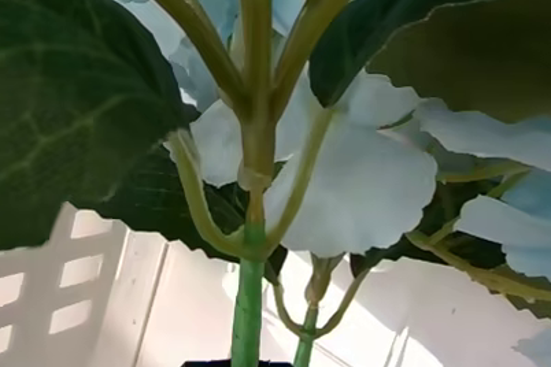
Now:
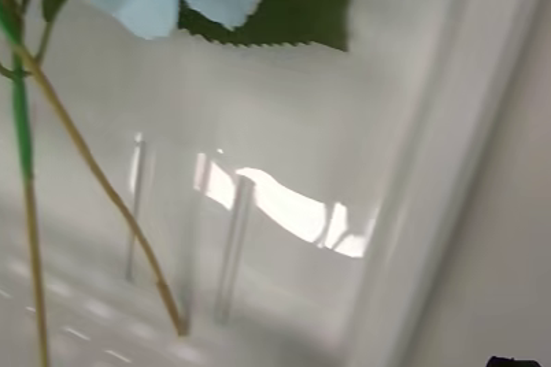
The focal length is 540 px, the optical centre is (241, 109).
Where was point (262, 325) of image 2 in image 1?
out of view
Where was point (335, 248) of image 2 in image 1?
out of view
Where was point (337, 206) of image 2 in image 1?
out of view
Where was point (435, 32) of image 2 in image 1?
out of view
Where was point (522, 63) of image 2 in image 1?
out of view
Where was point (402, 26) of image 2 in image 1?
out of view
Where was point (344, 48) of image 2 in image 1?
out of view
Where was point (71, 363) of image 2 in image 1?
out of view
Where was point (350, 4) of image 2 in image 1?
out of view
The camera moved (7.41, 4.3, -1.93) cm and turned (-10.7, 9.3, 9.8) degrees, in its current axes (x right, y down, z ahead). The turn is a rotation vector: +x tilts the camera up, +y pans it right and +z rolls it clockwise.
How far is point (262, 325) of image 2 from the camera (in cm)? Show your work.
Same point in image 1: out of view, so can't triangulate
Depth by eye ≈ 23.4 cm
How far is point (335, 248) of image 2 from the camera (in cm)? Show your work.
Same point in image 1: out of view, so can't triangulate
Depth by eye ≈ 21.0 cm
